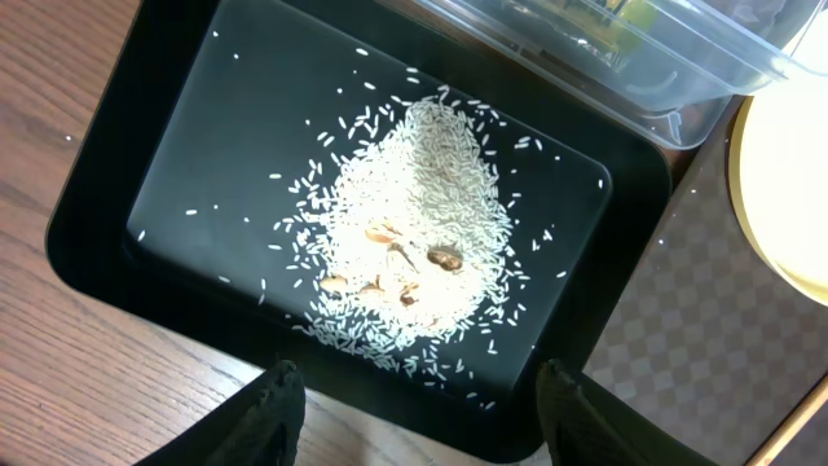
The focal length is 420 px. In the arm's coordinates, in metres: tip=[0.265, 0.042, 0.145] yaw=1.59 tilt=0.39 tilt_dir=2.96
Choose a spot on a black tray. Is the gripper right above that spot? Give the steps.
Black tray: at (181, 143)
Where the gripper would land: (394, 272)
Error right in the picture ≈ -0.120 m
Error up in the picture ≈ 0.072 m
Picture right, in the arm's axes = (cos(yaw), sin(yaw)) = (cos(1.59), sin(1.59)) = (-0.019, 1.000)
Picture up, in the arm's axes = (-sin(yaw), cos(yaw)) = (-1.000, -0.019)
Move = error right × picture right + error up × picture up = -0.120 × (-0.019, 1.000) + 0.072 × (-1.000, -0.019) = (-0.070, -0.121) m
Target = tip + move = (0.265, 0.042) + (-0.070, -0.121) = (0.195, -0.079) m
Distance to move = √((-0.070)² + (-0.121)²) = 0.140 m
Lined up (within 0.02 m)? 0.140 ≥ 0.02, so no
